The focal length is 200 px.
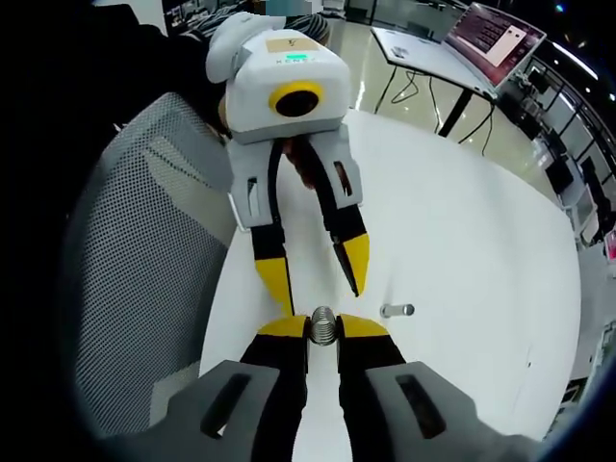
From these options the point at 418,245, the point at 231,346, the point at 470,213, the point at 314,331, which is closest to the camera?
the point at 314,331

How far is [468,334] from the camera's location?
0.198 m

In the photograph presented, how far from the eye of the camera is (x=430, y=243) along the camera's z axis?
254 millimetres

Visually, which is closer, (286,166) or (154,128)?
(154,128)

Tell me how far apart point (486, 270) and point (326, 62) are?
351 mm

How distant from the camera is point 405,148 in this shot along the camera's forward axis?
33.0 cm

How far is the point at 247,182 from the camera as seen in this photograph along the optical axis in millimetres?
131

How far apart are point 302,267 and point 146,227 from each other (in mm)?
179

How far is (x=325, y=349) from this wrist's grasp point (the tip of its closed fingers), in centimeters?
10.0

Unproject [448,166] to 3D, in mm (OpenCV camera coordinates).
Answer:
(256, -118, 322)

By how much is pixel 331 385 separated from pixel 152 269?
22.8 cm

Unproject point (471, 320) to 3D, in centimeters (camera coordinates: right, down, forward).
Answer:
(22.3, 13.3, 20.7)

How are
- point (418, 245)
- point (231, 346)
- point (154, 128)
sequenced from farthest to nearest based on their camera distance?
point (418, 245) → point (231, 346) → point (154, 128)

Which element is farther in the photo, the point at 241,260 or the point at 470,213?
the point at 470,213

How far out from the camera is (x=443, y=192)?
0.295 m

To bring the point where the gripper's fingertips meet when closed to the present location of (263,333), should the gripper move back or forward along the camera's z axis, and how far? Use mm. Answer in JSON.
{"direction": "back", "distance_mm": 42}

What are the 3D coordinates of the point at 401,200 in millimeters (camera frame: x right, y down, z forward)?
(127, -40, 281)

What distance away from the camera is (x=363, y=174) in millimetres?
296

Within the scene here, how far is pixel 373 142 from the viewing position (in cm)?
32.9

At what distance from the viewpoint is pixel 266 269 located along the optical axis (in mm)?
134

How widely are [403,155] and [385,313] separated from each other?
26.4 centimetres

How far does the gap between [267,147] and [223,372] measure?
0.430 feet

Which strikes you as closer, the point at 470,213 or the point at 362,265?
the point at 362,265

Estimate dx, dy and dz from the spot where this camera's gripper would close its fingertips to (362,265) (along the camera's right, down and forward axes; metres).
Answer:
(0.031, -0.034, 0.024)

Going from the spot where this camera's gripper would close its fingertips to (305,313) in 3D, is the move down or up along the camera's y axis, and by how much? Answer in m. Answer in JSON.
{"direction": "down", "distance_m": 0.033}

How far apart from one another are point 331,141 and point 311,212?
13.4 cm

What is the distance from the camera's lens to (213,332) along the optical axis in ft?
0.631
